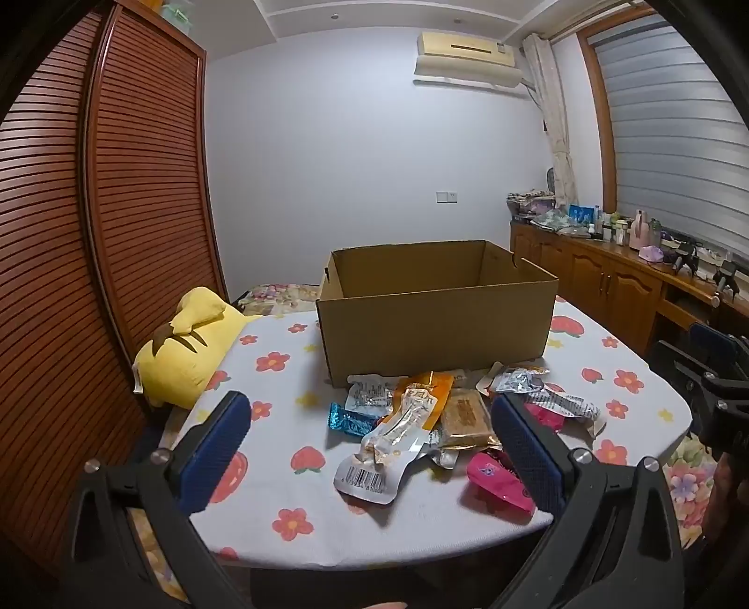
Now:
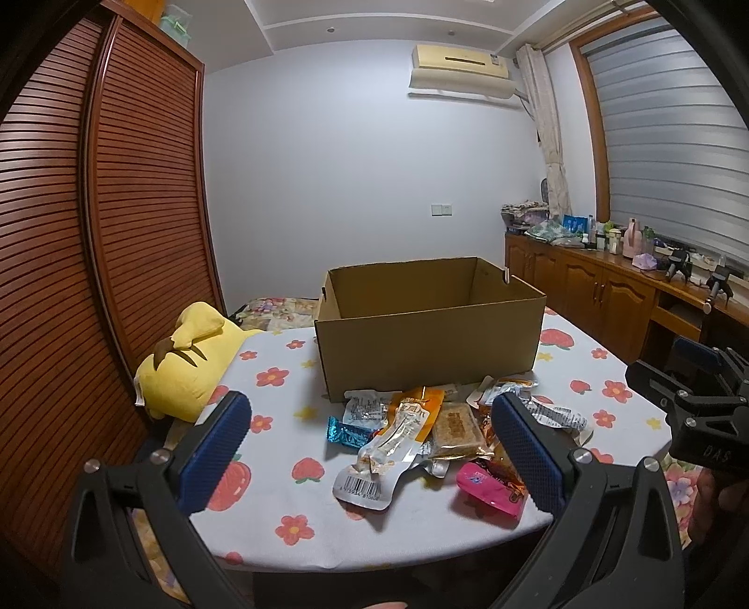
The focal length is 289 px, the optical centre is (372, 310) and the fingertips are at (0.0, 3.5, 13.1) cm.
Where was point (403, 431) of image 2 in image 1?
[409, 418]
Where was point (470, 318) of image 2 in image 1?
[480, 300]
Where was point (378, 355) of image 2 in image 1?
[384, 337]
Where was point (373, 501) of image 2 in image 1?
[377, 494]
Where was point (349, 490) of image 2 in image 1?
[352, 482]
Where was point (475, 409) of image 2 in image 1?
[485, 396]
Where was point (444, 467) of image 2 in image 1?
[453, 458]
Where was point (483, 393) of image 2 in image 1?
[493, 379]
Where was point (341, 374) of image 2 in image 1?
[344, 357]
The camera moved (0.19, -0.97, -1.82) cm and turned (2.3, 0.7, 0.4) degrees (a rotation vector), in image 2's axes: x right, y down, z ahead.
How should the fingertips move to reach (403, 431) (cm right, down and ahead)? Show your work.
Same point in image 1: (409, 418)
Lens distortion: small
Corrected for the turn = (409, 418) rotated by (-2.3, -0.7, -0.4) degrees = (407, 431)
Disparity in x = 407 - 403 = 4 px, too small to triangulate
Estimated depth ≈ 27.2 cm
Right of the camera ≈ 3.2 cm
Down from the camera ≈ 12.2 cm
From the fingertips = (right, down, depth) - fingertips = (3.2, 12.2, 27.2) - (0.0, 3.5, 13.1) = (3.2, 8.7, 14.1) cm
Between the fingers? no
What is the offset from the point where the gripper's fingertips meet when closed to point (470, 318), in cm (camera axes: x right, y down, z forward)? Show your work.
Same point in image 1: (480, 300)
Lens distortion: small
Corrected for the turn = (480, 300) rotated by (-2.3, -0.7, -0.4) degrees = (476, 311)
Disparity in y = 311 - 318 = -7 px, too small to triangulate
Estimated depth ≈ 33.0 cm
Right of the camera ≈ 11.8 cm
Down from the camera ≈ 0.9 cm
From the fingertips = (right, down, depth) - fingertips = (11.8, 0.9, 33.0) - (0.0, 3.5, 13.1) = (11.8, -2.6, 19.9) cm
Between the fingers? no
